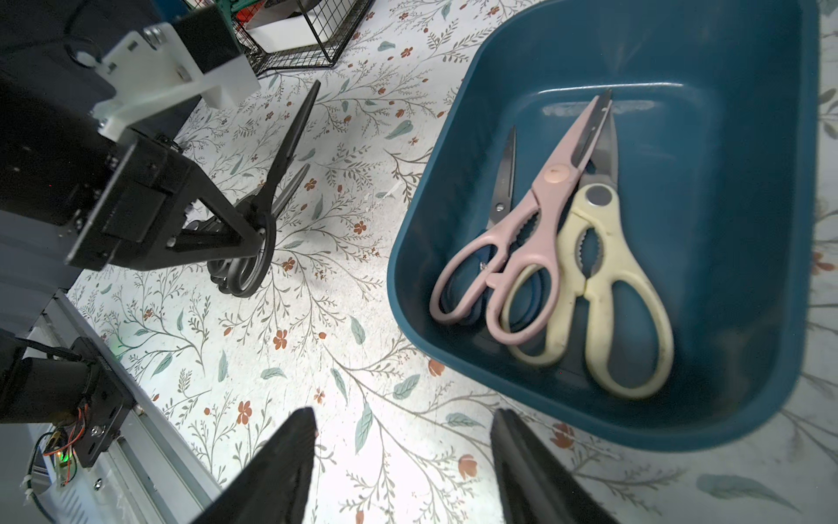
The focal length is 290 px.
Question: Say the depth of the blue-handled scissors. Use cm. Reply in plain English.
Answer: Maybe 22.2 centimetres.

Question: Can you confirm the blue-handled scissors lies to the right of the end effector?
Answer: Yes

